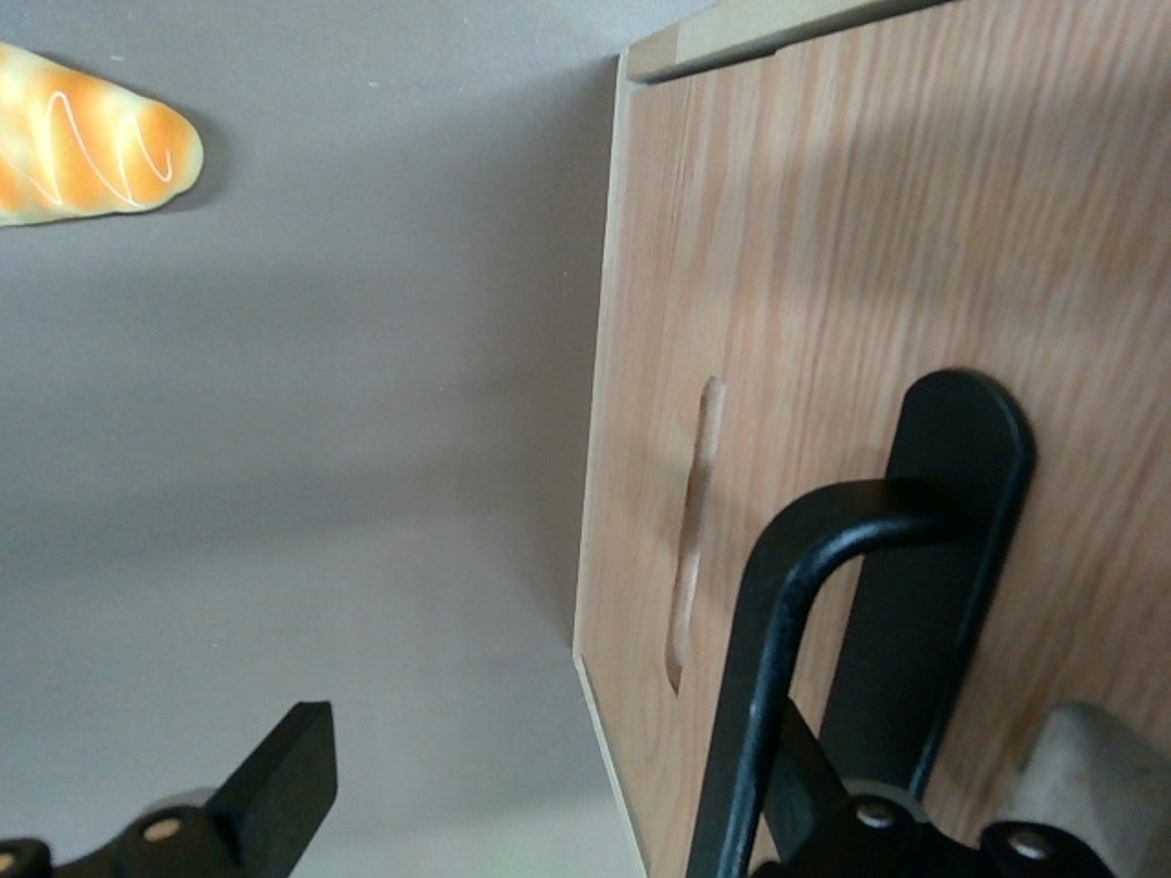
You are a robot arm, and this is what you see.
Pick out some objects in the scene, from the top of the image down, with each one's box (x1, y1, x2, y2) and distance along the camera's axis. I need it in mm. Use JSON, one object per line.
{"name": "wooden cabinet", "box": [575, 0, 1171, 878], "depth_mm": 166}
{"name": "orange bread toy", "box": [0, 42, 203, 225], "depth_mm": 262}

